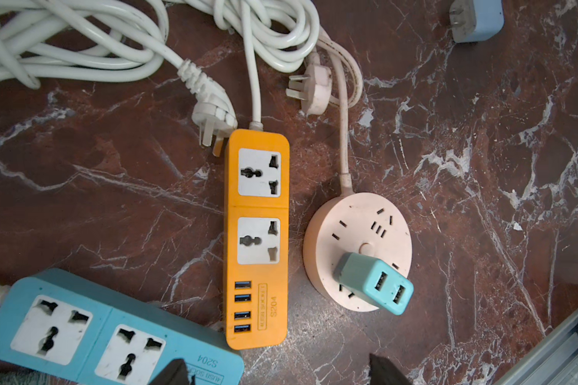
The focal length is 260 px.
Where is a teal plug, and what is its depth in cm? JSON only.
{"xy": [362, 273], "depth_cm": 18.3}
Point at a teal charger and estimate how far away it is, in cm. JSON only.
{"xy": [69, 328], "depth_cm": 16.3}
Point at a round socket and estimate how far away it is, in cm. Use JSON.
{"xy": [360, 224], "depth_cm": 22.8}
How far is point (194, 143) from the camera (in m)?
0.215
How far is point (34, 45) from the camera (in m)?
0.153
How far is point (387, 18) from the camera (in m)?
0.271
